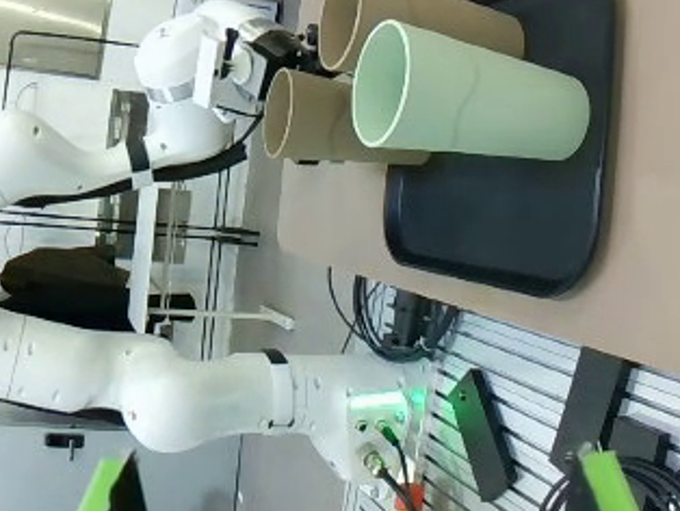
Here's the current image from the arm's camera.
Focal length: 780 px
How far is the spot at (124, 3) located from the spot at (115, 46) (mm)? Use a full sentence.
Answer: In the real scene, the spot at (124, 3) and the spot at (115, 46) are separated by 264 millimeters, point to point.
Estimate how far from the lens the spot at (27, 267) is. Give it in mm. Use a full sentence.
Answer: The z-distance from the camera to the spot at (27, 267) is 3881 millimeters.
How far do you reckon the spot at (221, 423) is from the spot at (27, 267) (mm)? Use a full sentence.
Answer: The spot at (27, 267) lies at a distance from the spot at (221, 423) of about 3249 millimeters.
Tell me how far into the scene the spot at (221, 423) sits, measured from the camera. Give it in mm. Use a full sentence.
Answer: In camera coordinates, the spot at (221, 423) has a depth of 1002 millimeters.
